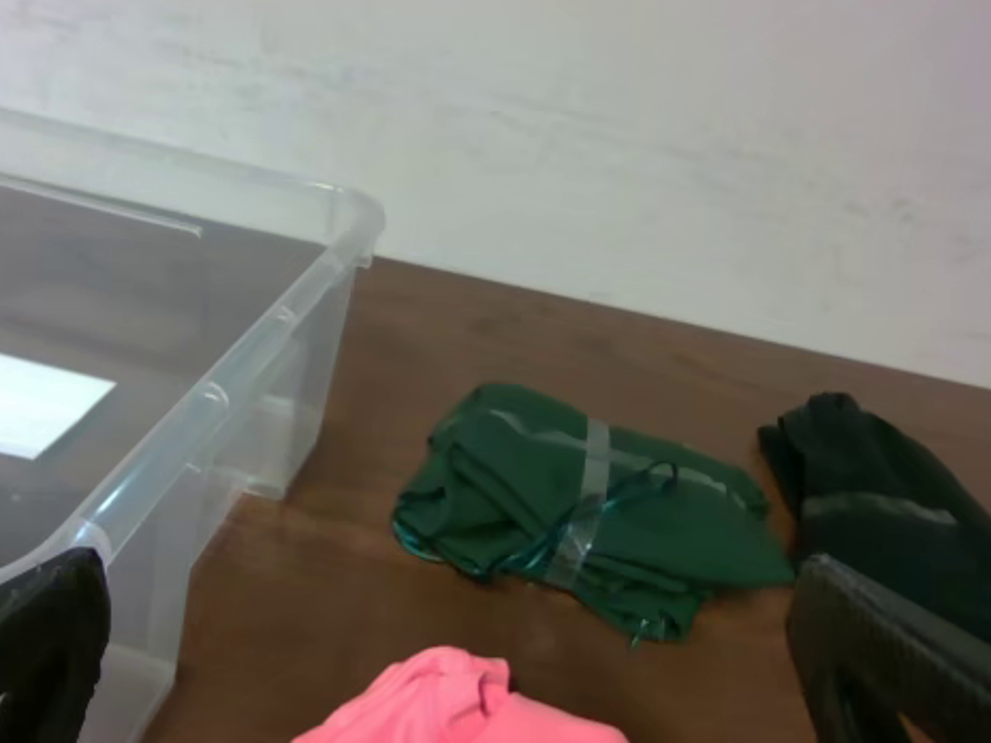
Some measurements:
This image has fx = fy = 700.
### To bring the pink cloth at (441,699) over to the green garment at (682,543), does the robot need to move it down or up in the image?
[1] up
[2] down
1

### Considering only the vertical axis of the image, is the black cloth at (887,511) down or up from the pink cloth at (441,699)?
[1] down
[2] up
2

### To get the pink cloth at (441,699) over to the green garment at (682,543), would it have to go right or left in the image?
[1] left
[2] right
2

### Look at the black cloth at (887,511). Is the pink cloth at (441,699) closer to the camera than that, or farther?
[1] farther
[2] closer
2

